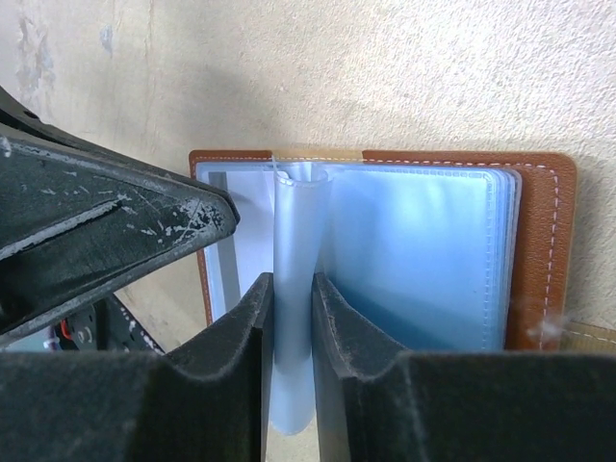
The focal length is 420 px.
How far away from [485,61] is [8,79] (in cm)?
44.8

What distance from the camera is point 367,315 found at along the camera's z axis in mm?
136

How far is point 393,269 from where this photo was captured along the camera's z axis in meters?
0.12

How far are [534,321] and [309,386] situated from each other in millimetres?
76

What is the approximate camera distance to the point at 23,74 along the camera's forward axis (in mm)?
358

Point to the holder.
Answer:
[539,242]

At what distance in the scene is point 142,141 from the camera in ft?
0.77

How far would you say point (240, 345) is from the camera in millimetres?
82

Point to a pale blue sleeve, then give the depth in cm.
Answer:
(296,232), 13.6 cm

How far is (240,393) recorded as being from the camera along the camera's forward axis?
72 mm

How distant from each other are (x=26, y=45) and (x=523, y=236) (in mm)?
401

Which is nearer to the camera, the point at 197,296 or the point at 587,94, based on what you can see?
the point at 587,94

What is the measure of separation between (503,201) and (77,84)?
0.29 meters

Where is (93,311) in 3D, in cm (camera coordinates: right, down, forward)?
(-16.8, 6.3, 32.1)

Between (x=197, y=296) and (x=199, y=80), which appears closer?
(x=199, y=80)

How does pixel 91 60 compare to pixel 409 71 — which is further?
pixel 91 60

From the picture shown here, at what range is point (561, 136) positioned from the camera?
0.324ft

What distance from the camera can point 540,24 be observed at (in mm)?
97

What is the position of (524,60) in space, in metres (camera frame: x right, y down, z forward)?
(0.052, -0.041, 0.101)
